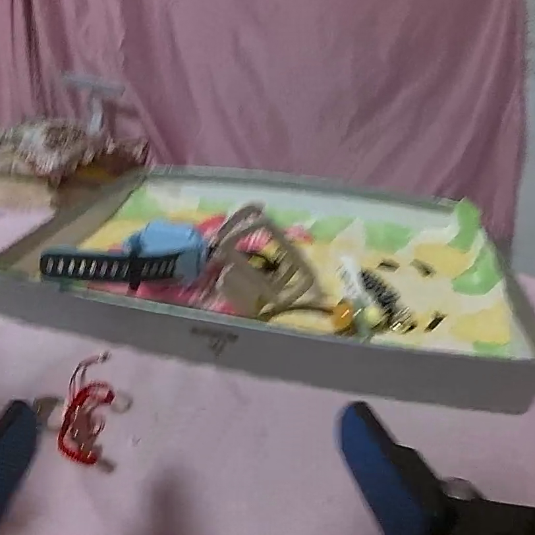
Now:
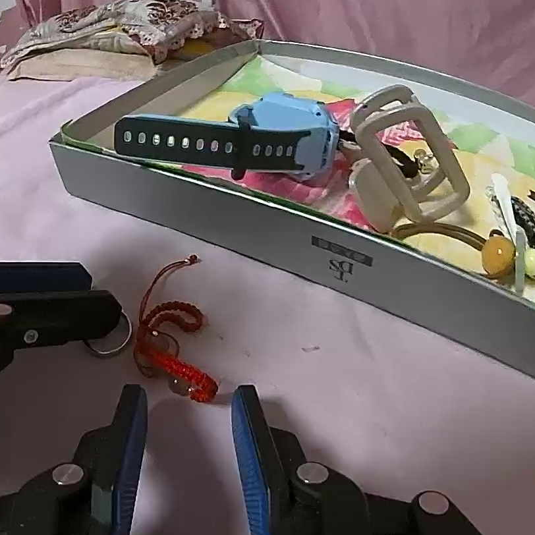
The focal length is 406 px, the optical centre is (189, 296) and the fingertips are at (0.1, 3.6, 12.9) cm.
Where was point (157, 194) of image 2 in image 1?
[73, 309]
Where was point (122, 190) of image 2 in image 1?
[45, 308]
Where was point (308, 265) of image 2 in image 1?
[192, 349]
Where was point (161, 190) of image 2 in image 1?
[76, 306]
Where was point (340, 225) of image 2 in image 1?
[212, 319]
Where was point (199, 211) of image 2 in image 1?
[105, 320]
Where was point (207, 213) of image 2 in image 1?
[111, 321]
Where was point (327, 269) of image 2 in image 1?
[207, 349]
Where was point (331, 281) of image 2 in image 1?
[212, 358]
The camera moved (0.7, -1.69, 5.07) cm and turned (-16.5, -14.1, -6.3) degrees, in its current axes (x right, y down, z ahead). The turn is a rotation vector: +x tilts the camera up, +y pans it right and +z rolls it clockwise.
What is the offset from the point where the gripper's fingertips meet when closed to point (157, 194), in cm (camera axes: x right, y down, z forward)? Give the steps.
Same point in image 1: (73, 309)
Lens distortion: too large to triangulate
Estimated depth ≈ 17.5 cm
Right of the camera = (x − centre x) × depth / focal length = (157 − 189) × 17.5 / 406 = -1.4 cm
Down from the camera = (y − centre y) × depth / focal length = (194 − 296) × 17.5 / 406 = -4.4 cm
From the fingertips = (right, down, depth) − fingertips = (-1.4, -4.4, 17.5) − (0.1, 3.6, 12.9) = (-1.5, -8.0, 4.6) cm
Would closing now pinch that exact spot? no
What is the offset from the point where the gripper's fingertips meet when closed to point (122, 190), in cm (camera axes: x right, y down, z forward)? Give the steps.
Same point in image 1: (45, 308)
Lens distortion: too large to triangulate
Estimated depth ≈ 18.9 cm
Right of the camera ≈ -3.2 cm
Down from the camera ≈ -5.1 cm
From the fingertips = (right, down, depth) − fingertips = (-3.2, -5.1, 18.9) − (0.1, 3.6, 12.9) = (-3.3, -8.7, 6.0) cm
Would closing now pinch that exact spot? no
